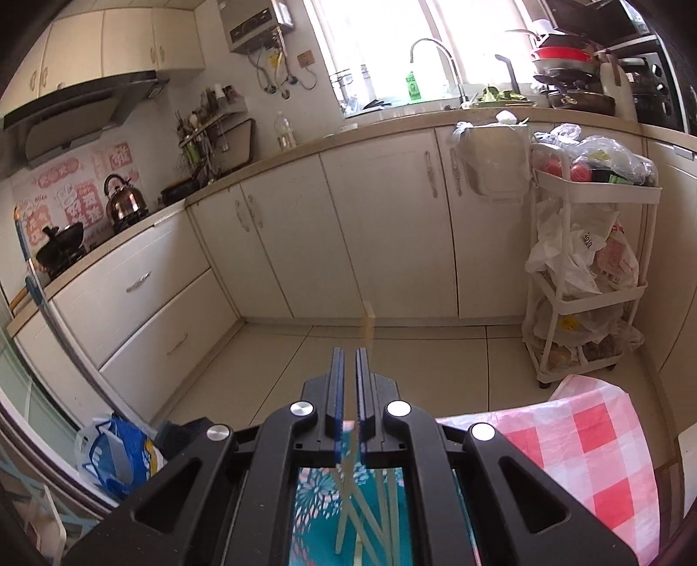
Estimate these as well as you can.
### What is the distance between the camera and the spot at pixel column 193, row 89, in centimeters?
~111.5 cm

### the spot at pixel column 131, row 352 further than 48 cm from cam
Yes

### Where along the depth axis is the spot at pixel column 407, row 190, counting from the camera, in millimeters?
~774 mm

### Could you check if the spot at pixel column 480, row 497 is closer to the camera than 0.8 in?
No

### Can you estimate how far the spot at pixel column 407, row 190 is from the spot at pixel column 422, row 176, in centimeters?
~6.9 cm

